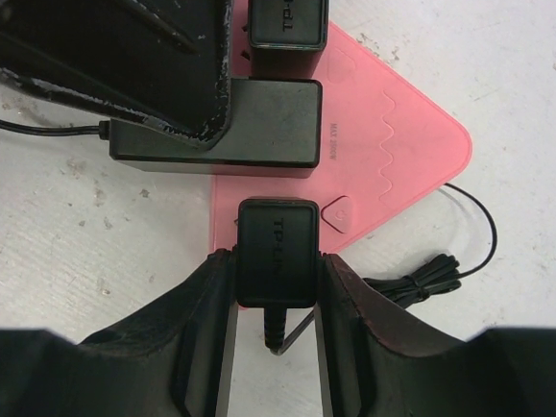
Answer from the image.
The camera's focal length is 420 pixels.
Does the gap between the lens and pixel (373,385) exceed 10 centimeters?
Nope
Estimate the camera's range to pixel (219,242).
Approximately 18.4 centimeters
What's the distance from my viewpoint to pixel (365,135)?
Approximately 17.9 centimeters
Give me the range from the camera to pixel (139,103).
Approximately 10.1 centimeters
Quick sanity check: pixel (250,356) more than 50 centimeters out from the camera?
Nope
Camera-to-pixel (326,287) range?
Approximately 11.7 centimeters
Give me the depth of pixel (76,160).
Approximately 19.5 centimeters
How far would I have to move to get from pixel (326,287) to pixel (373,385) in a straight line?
Approximately 5.7 centimeters
